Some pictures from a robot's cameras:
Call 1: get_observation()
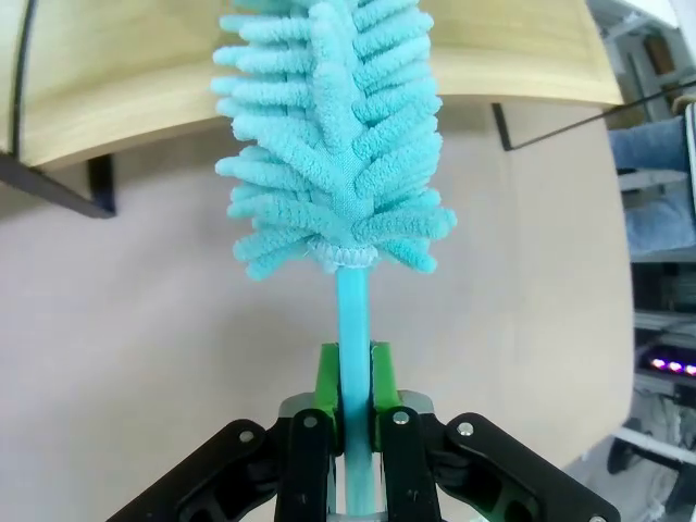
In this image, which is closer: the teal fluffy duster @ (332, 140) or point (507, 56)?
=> the teal fluffy duster @ (332, 140)
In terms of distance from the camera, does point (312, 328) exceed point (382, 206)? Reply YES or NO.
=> YES
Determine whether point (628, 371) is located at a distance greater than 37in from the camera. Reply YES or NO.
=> NO
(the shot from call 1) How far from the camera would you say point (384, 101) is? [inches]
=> roughly 4.3in
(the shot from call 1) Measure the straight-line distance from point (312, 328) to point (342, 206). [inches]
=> roughly 9.4in
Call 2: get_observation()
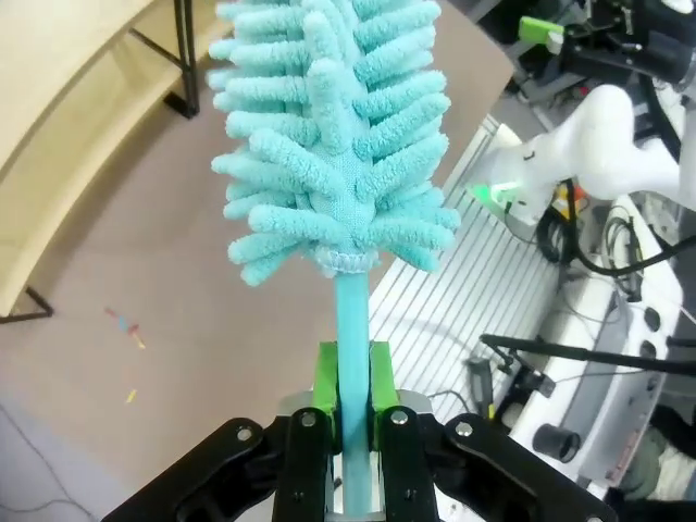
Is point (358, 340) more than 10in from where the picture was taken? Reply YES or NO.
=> NO
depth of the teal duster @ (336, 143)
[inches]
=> roughly 3.9in
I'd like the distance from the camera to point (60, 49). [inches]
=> roughly 9.3in
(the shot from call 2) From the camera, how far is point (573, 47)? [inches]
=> roughly 9.8in
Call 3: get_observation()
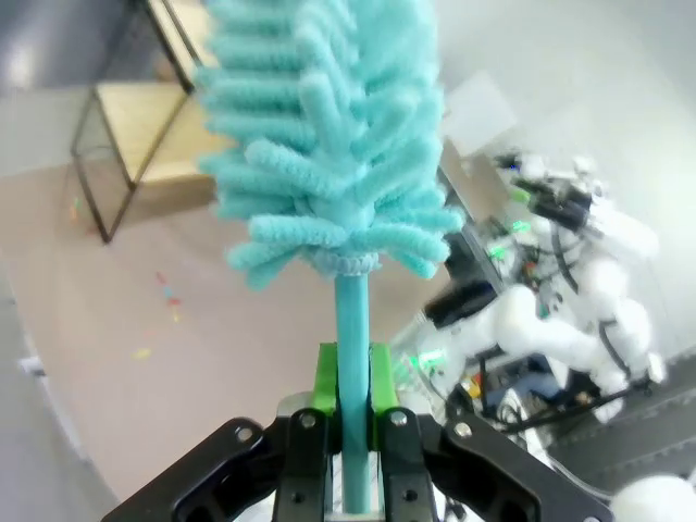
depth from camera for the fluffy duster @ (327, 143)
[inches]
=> roughly 3.9in
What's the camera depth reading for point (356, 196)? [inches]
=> roughly 4.2in
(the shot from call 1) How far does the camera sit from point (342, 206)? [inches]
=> roughly 4.4in
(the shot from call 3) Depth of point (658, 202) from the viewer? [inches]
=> roughly 108.9in
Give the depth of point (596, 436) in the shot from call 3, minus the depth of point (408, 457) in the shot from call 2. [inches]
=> 110.1in
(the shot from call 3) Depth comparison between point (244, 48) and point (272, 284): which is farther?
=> point (272, 284)
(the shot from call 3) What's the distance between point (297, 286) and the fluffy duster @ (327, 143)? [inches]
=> roughly 29.1in
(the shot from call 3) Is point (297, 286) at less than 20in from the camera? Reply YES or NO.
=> NO
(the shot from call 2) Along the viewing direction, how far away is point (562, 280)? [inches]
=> roughly 40.2in
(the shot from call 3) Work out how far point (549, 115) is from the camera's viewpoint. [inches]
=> roughly 121.9in
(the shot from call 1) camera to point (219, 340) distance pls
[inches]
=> roughly 12.4in
